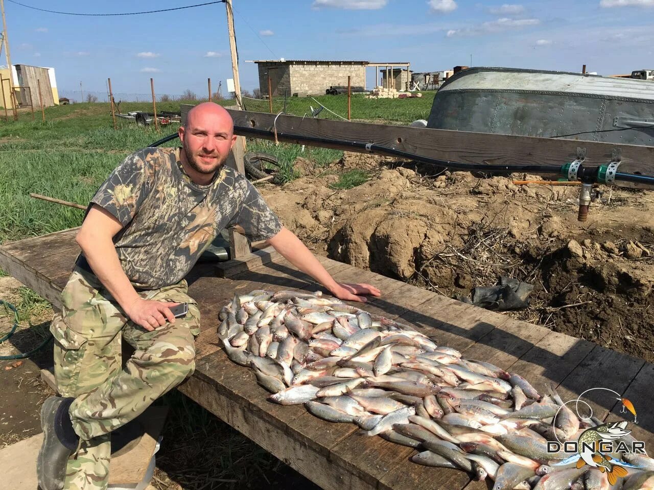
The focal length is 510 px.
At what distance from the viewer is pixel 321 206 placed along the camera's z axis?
26.9 feet

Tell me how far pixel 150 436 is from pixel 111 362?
759mm

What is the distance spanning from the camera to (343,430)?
246 centimetres

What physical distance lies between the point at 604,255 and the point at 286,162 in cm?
700

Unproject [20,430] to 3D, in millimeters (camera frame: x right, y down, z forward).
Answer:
(-2556, 1546, 4270)

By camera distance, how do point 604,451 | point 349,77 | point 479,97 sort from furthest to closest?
1. point 349,77
2. point 479,97
3. point 604,451

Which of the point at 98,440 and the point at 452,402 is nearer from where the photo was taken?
the point at 452,402

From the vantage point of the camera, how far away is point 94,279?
3.16 m

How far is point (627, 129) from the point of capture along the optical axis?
8227 mm

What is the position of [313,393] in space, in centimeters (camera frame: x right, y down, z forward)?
(-7, 78, 268)

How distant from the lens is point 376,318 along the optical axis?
11.0 feet

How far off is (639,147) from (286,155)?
377 inches

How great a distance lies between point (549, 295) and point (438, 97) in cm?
636

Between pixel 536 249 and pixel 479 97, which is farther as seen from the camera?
pixel 479 97

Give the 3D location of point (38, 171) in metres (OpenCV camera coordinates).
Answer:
(-6.42, -1.64, 11.36)

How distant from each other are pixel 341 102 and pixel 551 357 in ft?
100

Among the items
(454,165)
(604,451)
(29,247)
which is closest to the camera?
(604,451)

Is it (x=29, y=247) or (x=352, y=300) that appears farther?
(x=29, y=247)

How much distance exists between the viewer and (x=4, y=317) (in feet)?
19.9

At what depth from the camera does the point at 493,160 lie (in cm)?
284

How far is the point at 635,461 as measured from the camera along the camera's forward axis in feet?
7.01

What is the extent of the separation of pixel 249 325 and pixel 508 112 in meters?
7.66

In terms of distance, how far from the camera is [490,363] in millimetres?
3035
